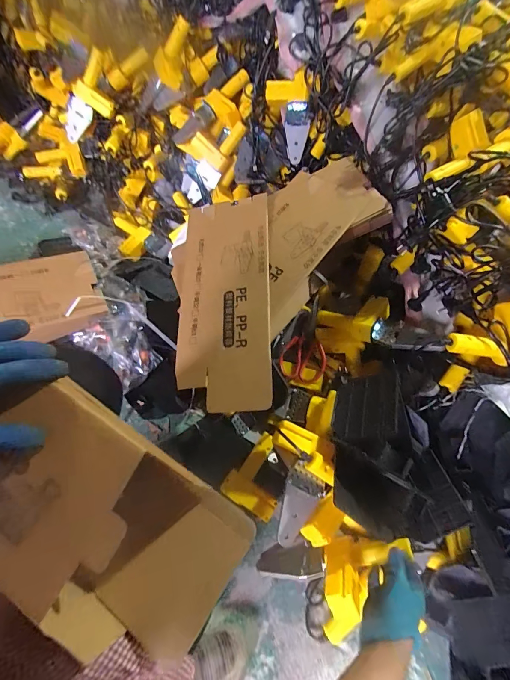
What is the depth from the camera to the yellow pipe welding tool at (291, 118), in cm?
87.0
